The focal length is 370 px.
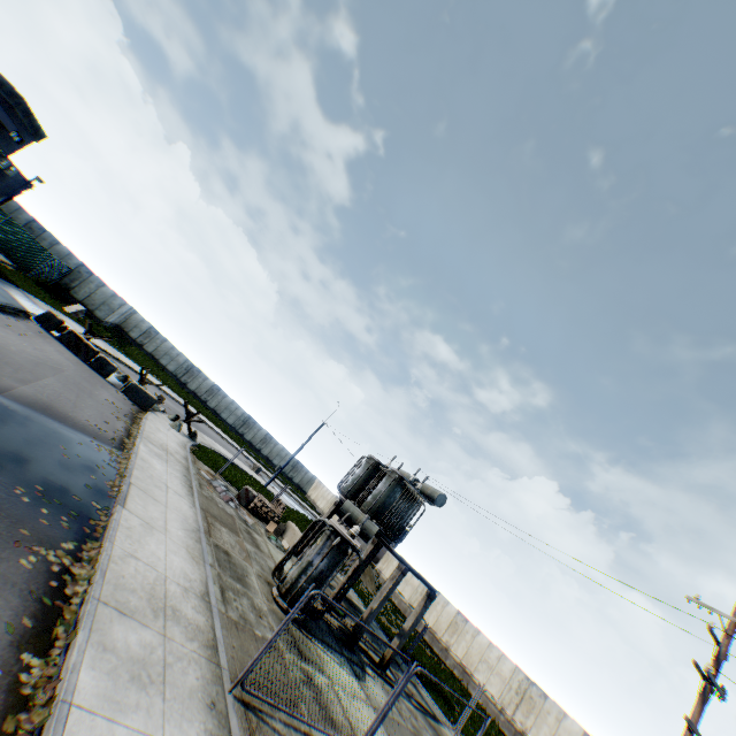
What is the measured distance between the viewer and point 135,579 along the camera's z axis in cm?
720

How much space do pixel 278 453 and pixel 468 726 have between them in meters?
44.8

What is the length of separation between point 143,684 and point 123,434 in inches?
465

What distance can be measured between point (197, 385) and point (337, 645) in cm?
4567

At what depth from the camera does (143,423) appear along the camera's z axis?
58.4 feet

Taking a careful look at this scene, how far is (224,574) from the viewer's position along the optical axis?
34.9ft

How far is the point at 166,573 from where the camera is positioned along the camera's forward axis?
27.1ft

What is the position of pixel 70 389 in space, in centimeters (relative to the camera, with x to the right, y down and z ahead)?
(-1164, 83, 1441)

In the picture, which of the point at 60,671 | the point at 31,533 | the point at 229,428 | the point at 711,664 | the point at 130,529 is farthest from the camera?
the point at 229,428

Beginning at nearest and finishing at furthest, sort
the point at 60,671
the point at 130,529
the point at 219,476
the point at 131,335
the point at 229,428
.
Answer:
the point at 60,671 < the point at 130,529 < the point at 219,476 < the point at 131,335 < the point at 229,428

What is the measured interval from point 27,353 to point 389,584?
16480 millimetres

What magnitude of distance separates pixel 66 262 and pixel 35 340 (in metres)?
24.5

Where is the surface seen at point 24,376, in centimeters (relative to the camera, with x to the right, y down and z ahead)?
(-1111, 28, 1191)

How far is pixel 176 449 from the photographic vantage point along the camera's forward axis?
18750 mm

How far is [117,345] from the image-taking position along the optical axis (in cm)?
3488

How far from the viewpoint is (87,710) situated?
439 centimetres

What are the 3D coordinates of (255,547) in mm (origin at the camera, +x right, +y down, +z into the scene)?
(-4627, 7428, 15188)

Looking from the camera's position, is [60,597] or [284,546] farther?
[284,546]

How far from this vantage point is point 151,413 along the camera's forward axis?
69.5 feet

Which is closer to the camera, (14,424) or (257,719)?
(257,719)

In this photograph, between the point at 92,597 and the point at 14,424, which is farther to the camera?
the point at 14,424

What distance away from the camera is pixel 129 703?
16.0ft

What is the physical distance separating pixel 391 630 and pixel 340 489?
10.0 meters
